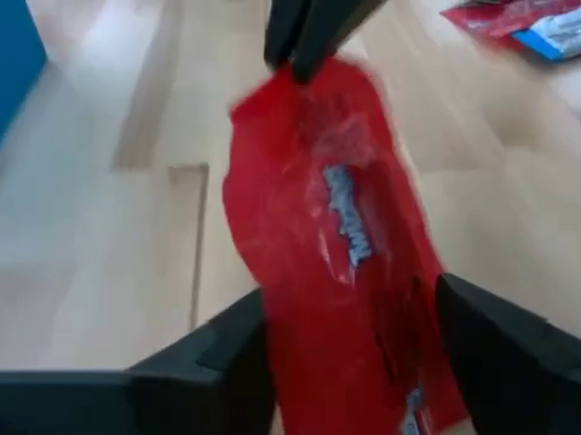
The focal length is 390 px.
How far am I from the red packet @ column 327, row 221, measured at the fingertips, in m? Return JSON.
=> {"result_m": 0.029}
